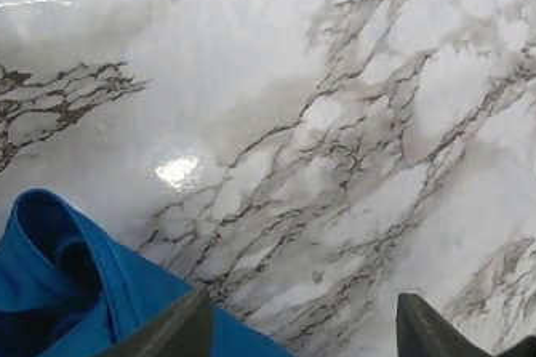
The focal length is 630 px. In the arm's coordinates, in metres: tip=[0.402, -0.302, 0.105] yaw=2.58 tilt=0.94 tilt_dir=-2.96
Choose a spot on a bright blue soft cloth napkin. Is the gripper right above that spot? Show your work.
Bright blue soft cloth napkin: pixel (60, 292)
Spot straight below the gripper: (124, 231)
Gap right in the picture ~ -0.028 m
Gap up in the picture ~ -0.010 m
Picture right, in the arm's axes = (cos(yaw), sin(yaw)) = (cos(2.58), sin(2.58)) = (-0.846, 0.533)
Picture up, in the arm's axes = (-sin(yaw), cos(yaw)) = (-0.533, -0.846)
Move = gap right * picture right + gap up * picture up = -0.028 * (-0.846, 0.533) + (-0.010) * (-0.533, -0.846) = (0.029, -0.006) m
Target = tip + move = (0.402, -0.302) + (0.029, -0.006) = (0.431, -0.308) m
Distance to move = sqrt(0.029**2 + (-0.006)**2) = 0.030 m
Lined up (within 0.02 m)? 0.030 >= 0.02, so no
